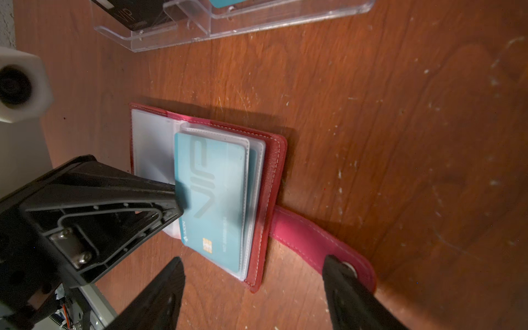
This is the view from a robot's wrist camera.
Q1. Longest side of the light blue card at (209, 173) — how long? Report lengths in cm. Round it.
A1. 8

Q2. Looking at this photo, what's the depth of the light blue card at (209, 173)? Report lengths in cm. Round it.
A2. 11

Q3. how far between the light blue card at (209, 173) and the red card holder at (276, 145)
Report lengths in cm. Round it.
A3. 4

